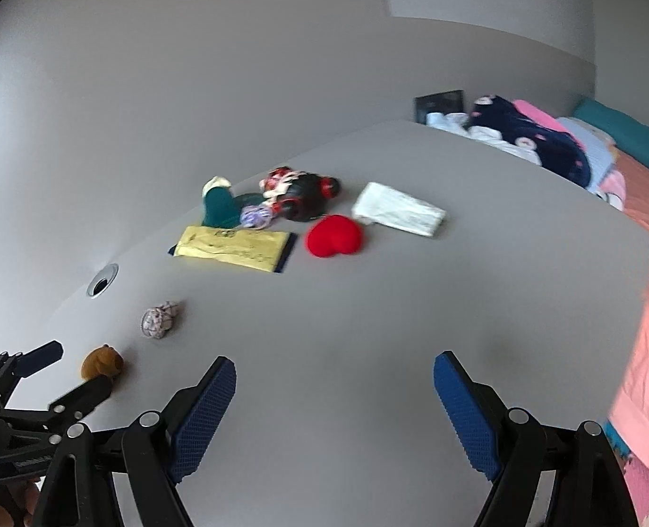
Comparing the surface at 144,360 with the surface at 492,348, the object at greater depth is the surface at 144,360.
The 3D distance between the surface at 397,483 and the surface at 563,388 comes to 12.2 centimetres.
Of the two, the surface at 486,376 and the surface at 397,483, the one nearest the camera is the surface at 397,483.
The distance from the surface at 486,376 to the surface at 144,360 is 27.1 centimetres.
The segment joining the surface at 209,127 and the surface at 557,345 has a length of 45.7 centimetres.
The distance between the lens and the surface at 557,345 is 14.8 centimetres.
